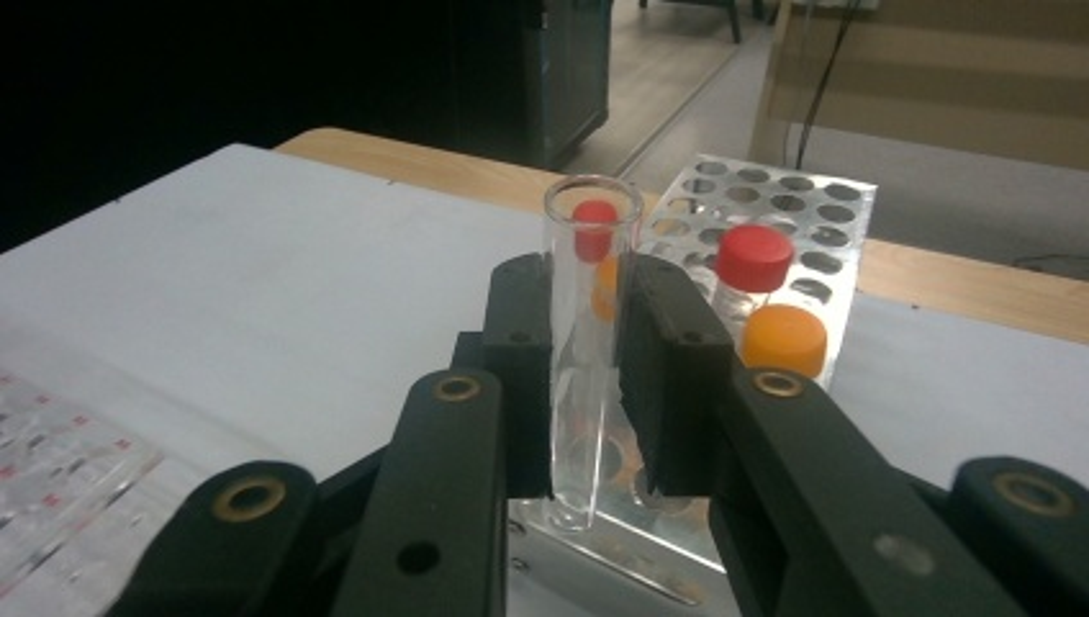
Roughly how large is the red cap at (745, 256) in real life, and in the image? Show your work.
Real span ≈ 2.4 cm
Edge pixels: (720, 252), (788, 264)
Apparent span = √((788 − 720)² + (264 − 252)²) = 69 px
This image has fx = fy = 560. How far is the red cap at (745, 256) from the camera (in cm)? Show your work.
Distance = focal length × real span ÷ apparent span = 560 × 2.4 ÷ 69 = 19.5 cm
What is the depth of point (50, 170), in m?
0.784
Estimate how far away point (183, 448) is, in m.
0.277
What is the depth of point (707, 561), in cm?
15.4
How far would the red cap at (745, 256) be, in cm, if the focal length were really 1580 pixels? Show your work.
Distance = focal length × real span ÷ apparent span = 1580 × 2.4 ÷ 69 = 55.0 cm
